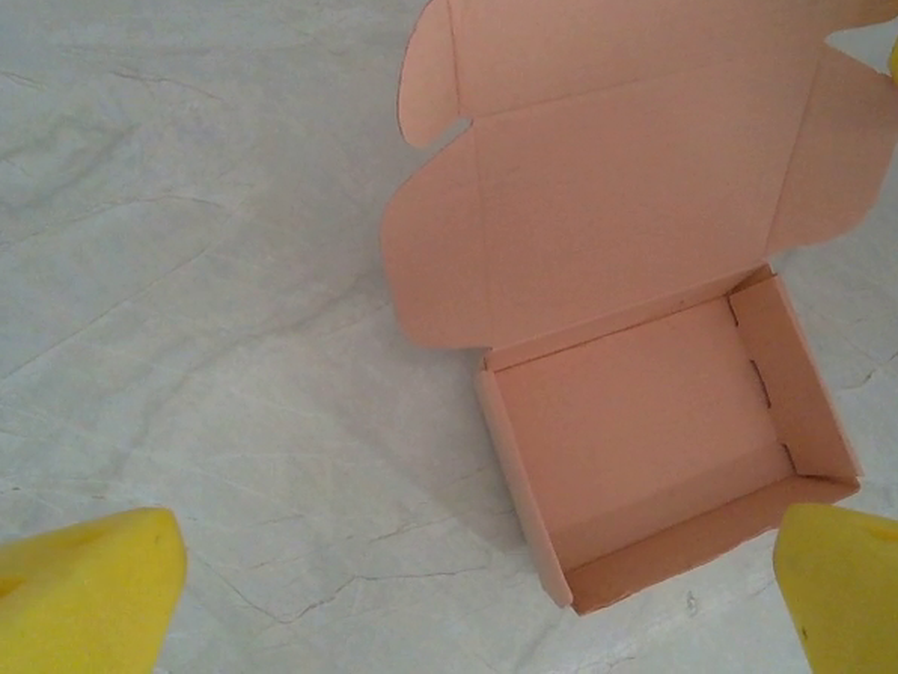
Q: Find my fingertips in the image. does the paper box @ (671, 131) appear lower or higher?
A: higher
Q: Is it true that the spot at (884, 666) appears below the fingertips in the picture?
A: yes
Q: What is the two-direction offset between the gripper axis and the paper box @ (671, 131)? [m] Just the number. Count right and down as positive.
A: (+0.070, -0.039)
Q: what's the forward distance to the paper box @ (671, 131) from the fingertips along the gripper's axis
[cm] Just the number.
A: 14.8
